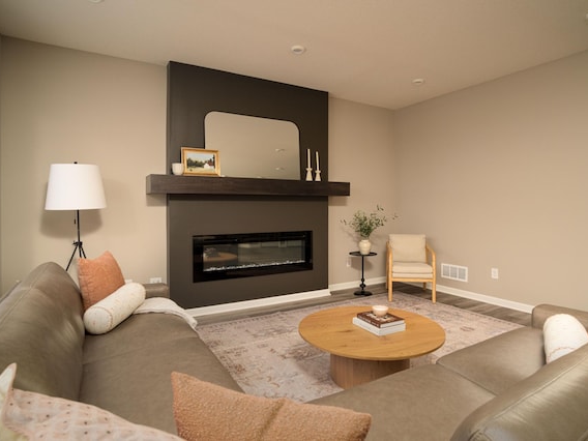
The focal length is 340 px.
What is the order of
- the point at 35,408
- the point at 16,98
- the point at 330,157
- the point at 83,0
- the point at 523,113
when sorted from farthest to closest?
1. the point at 330,157
2. the point at 523,113
3. the point at 16,98
4. the point at 83,0
5. the point at 35,408

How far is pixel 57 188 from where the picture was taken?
2991 millimetres

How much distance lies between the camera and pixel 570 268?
3.53 m

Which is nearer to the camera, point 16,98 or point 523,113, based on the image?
point 16,98

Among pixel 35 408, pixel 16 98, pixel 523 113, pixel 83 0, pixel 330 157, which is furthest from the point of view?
pixel 330 157

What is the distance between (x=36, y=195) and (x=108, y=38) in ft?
5.36

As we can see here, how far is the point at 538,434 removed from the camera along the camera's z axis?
58 cm

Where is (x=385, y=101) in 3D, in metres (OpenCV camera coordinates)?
(1.39, -1.79, 5.18)

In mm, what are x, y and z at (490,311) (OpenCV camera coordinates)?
(2255, 1040, 3894)

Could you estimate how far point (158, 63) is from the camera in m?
3.84

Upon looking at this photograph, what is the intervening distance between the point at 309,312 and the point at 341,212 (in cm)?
171

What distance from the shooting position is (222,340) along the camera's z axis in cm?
310

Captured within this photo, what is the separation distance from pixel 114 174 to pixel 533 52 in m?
4.51

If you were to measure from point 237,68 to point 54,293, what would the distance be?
3.09 m

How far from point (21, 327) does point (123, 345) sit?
78cm

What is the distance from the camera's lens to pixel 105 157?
3.64 m

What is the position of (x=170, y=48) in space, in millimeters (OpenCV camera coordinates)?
(-1215, -1698, 3430)

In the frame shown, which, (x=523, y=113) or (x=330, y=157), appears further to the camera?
(x=330, y=157)

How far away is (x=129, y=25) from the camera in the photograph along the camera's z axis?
302 centimetres

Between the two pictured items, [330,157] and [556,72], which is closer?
[556,72]

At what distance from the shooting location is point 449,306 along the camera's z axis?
13.3ft

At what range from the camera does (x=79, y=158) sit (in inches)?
139

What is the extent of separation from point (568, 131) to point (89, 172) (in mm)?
4743
